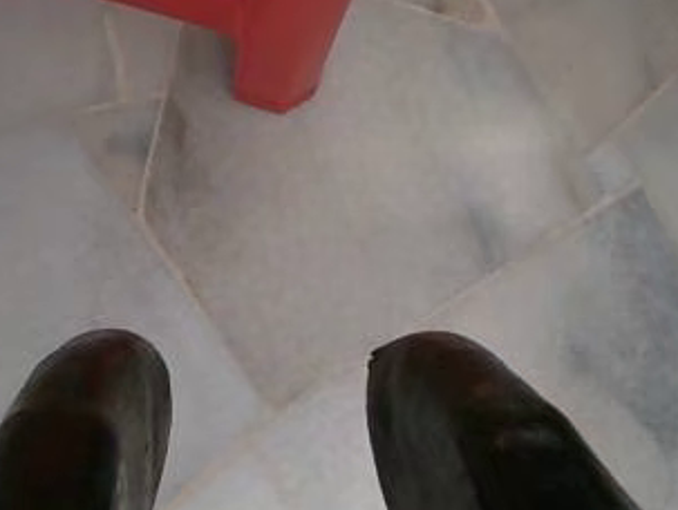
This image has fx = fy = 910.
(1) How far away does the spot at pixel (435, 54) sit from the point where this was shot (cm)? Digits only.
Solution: 69.3
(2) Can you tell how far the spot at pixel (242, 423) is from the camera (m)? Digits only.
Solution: 0.627
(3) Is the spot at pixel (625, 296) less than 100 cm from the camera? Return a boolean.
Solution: true
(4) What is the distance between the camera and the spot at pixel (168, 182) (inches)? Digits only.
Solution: 24.9
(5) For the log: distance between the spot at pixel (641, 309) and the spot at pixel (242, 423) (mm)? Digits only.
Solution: 315
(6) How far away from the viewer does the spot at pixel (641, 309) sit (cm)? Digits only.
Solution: 71.1
